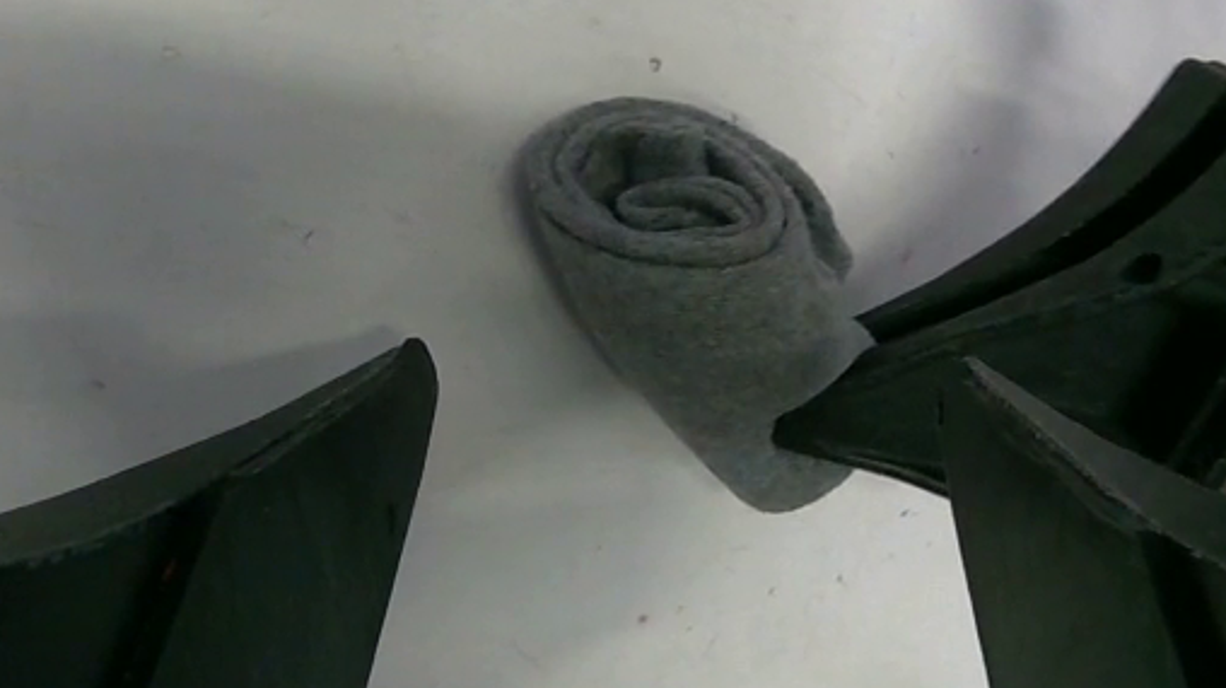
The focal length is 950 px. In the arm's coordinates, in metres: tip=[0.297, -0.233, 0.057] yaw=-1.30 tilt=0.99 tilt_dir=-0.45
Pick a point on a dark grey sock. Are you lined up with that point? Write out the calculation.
Dark grey sock: pixel (696, 249)
Spot straight below the gripper: (522, 318)
Gap right in the image ~ 0.020 m
Gap up in the image ~ 0.014 m
Image right, in the arm's axes = (cos(yaw), sin(yaw)) = (cos(-1.30), sin(-1.30)) = (0.267, -0.964)
Image up, in the arm's axes = (-sin(yaw), cos(yaw)) = (0.964, 0.267)
Move = gap right * image right + gap up * image up = 0.020 * (0.267, -0.964) + 0.014 * (0.964, 0.267) = (0.019, -0.016) m
Target = tip + move = (0.297, -0.233) + (0.019, -0.016) = (0.316, -0.249) m
Distance to move = sqrt(0.019**2 + (-0.016)**2) = 0.025 m
Lined up (within 0.02 m)? 0.025 >= 0.02, so no
